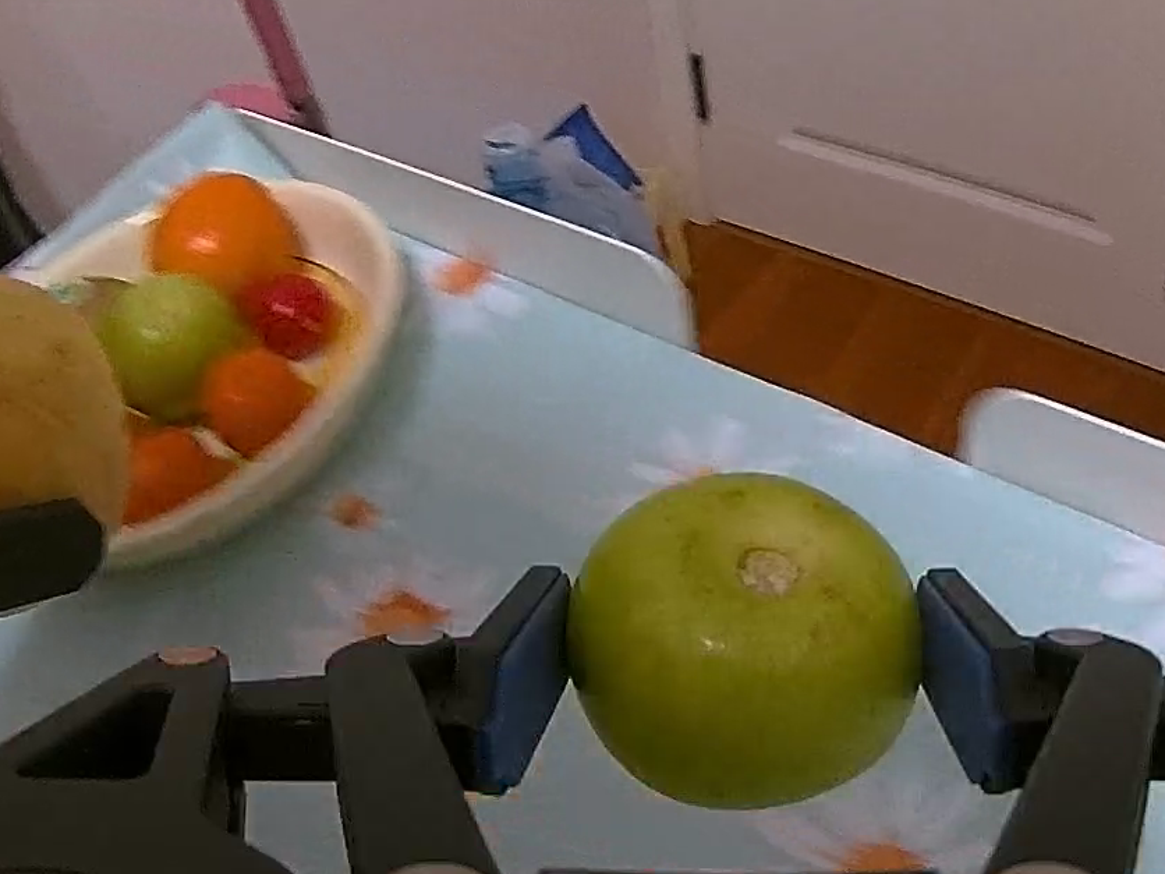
Consider two claims. First: the small red fruit located at 291,312 is farther from the lens than the green apple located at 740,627. Second: the green apple is farther from the lens than the small red fruit located at 291,312. Which one is wrong, the second claim or the first claim?
the second claim
If a detector's box for the green apple landed squarely on the small red fruit located at 291,312, is the box displaced to the right or left of where it belongs?
left
Which way would a fan aimed from the small red fruit located at 291,312 at the green apple push the air, left or right as seen by the camera?
right
If detections are sorted by top-left-origin y in ascending order, which comes first, the small red fruit located at 291,312 or the green apple?
the small red fruit
Relative to the green apple, does the small red fruit located at 291,312 belong to the background or the foreground of the shot?
the background
Viewed upside down, would the small red fruit located at 291,312 look higher in the photo than the green apple?
no
